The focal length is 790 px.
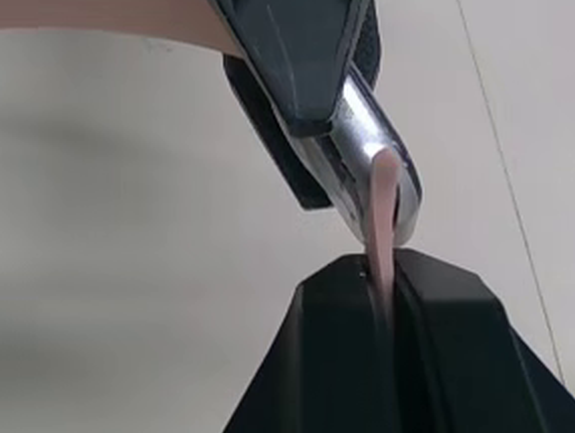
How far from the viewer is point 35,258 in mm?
199

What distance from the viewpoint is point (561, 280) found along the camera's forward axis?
13.43 inches

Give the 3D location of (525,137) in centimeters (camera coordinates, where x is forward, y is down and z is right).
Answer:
(36.7, -3.6, 11.2)

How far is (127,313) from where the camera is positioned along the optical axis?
0.208 metres

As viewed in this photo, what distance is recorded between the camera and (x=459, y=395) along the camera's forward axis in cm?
6.5

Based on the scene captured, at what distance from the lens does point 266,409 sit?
70mm

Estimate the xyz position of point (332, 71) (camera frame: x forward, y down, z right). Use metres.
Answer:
(0.096, -0.018, 0.006)

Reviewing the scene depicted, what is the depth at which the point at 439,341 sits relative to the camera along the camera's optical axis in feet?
0.233

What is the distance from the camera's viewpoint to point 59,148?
21.4 cm

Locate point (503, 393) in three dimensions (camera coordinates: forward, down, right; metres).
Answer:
(0.066, 0.015, 0.018)

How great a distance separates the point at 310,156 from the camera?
0.342 ft

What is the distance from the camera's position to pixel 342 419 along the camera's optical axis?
63mm
